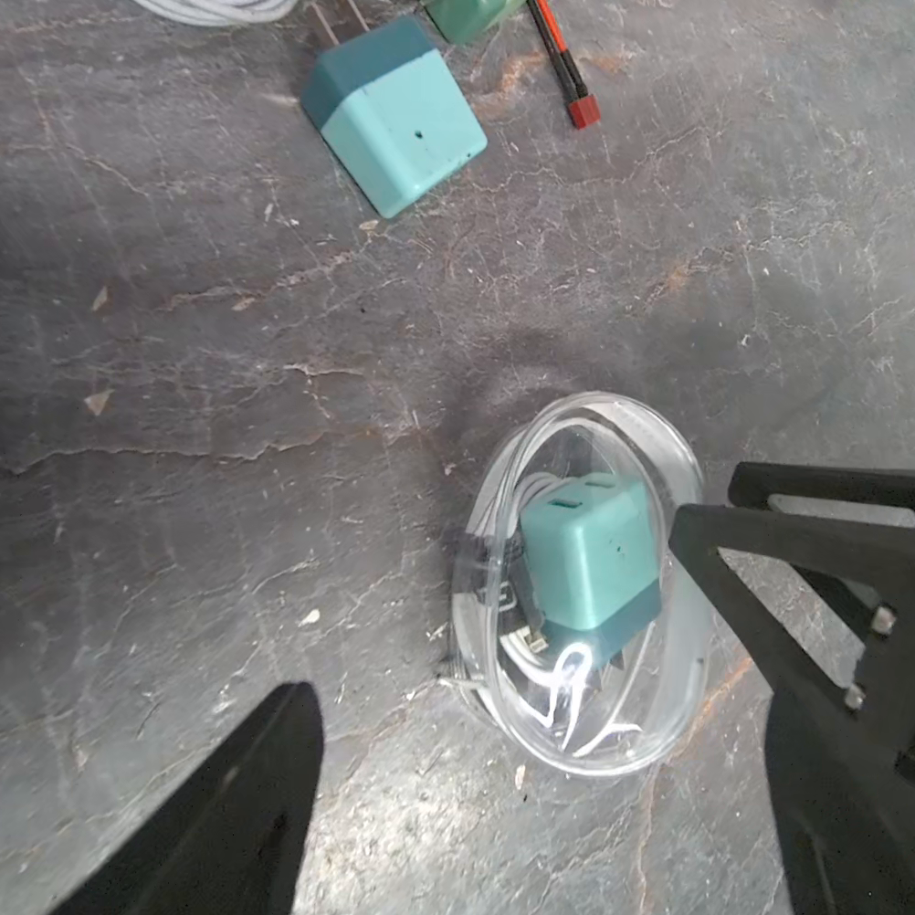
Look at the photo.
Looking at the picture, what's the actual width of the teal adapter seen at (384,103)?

About 44mm

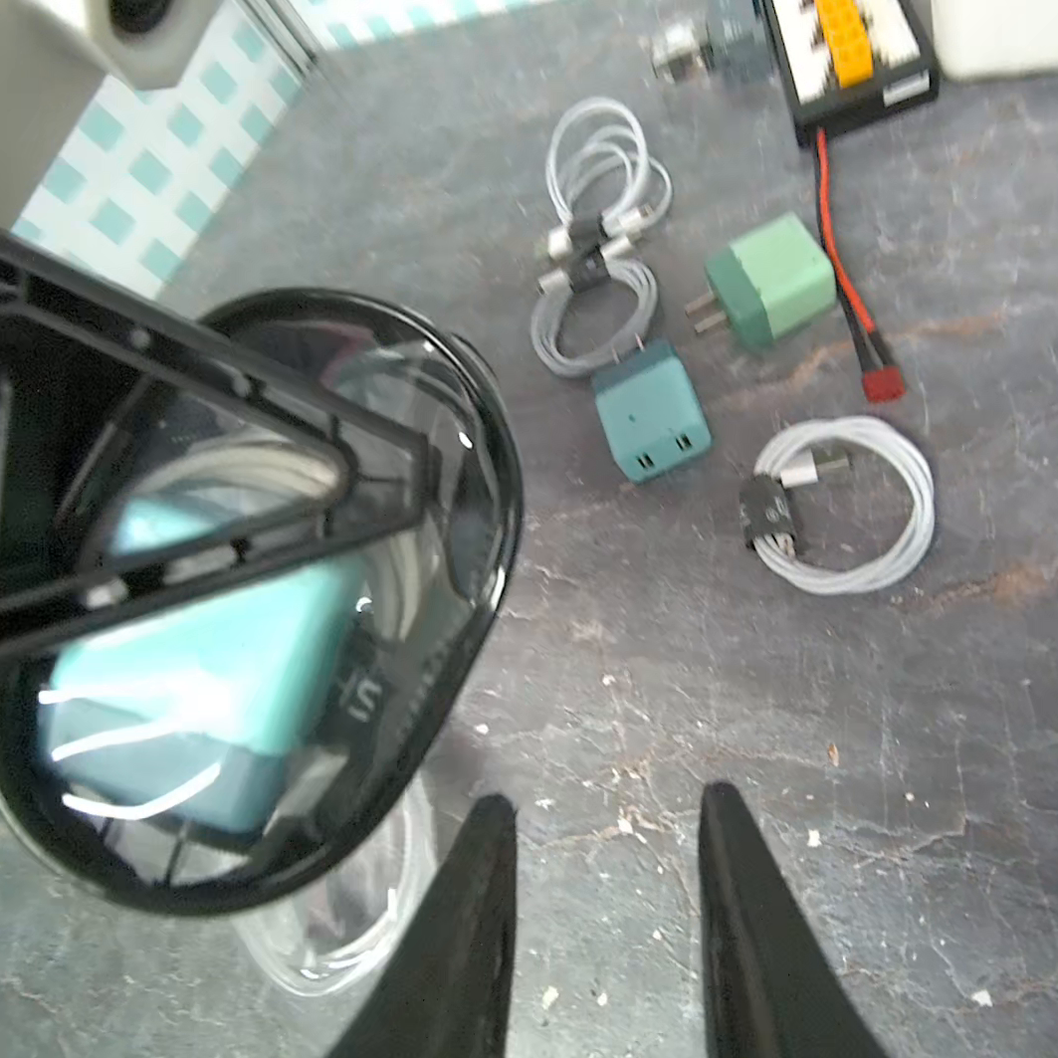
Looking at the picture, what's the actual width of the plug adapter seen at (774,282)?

About 46mm

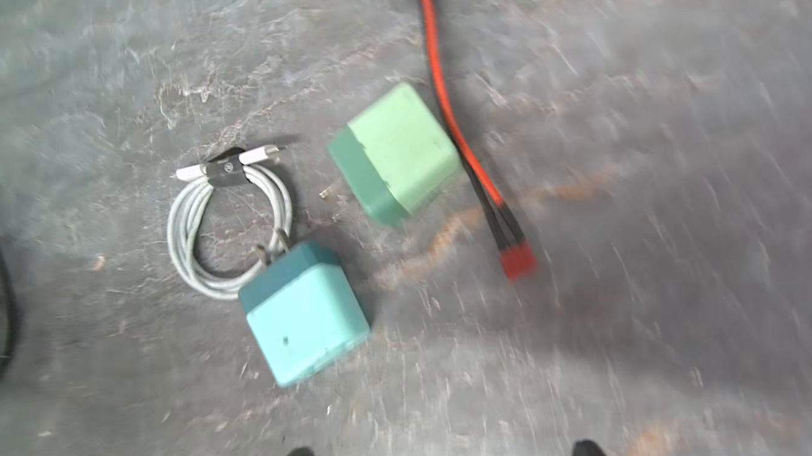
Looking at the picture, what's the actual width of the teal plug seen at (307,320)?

About 45mm

